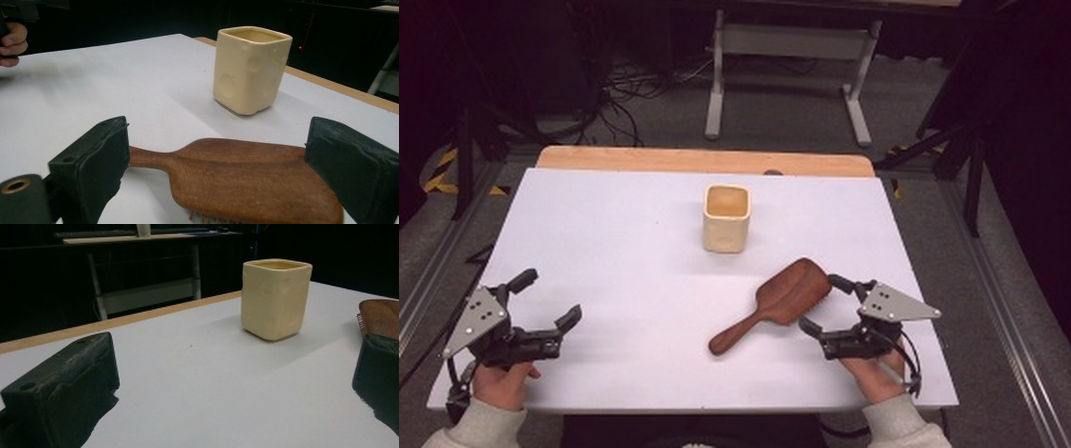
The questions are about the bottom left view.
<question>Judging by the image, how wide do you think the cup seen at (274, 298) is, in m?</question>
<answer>The cup seen at (274, 298): about 0.096 metres.</answer>
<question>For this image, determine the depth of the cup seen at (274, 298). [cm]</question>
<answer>The cup seen at (274, 298) sits about 33.8 centimetres away.</answer>
